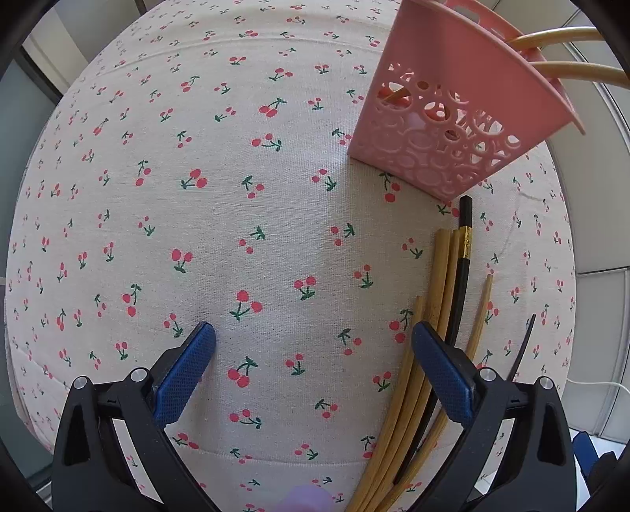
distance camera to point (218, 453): 10.1 cm
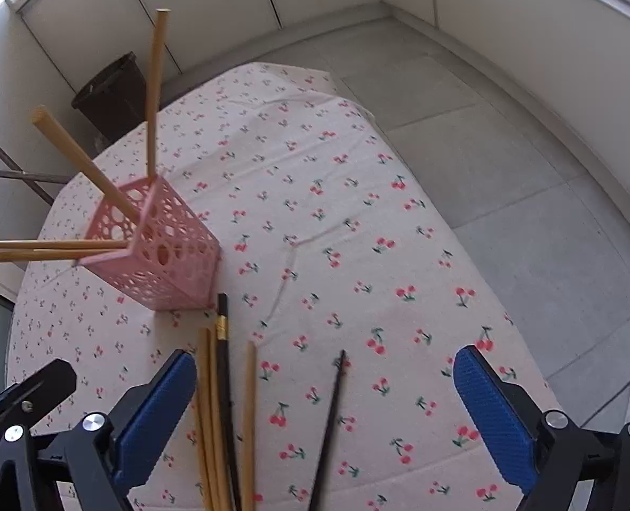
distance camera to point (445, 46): 82.7 cm
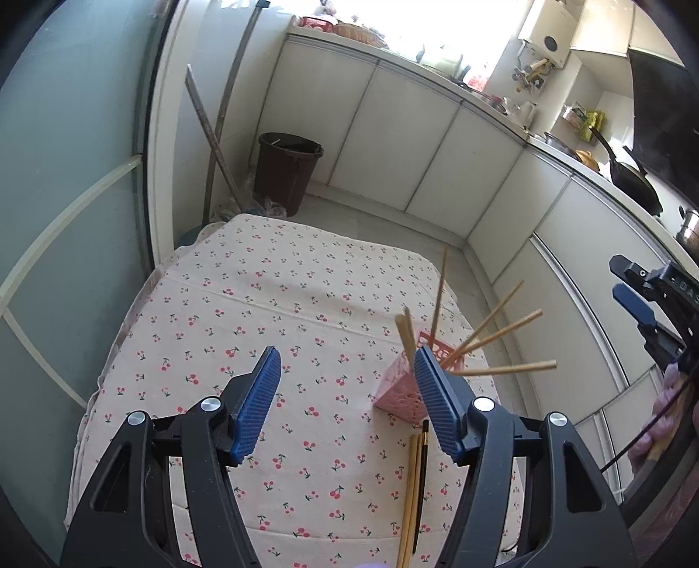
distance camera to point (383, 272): 55.7 cm
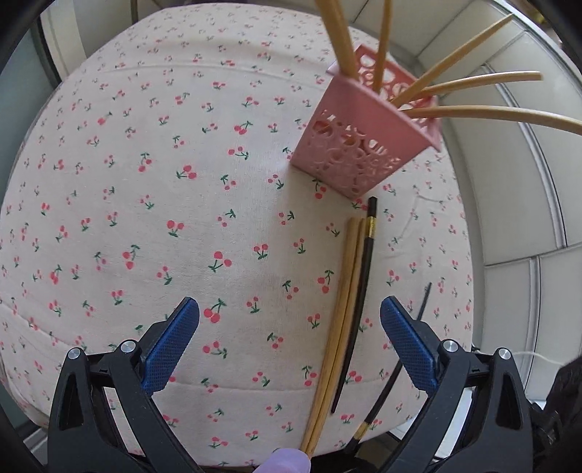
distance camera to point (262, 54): 20.7 cm
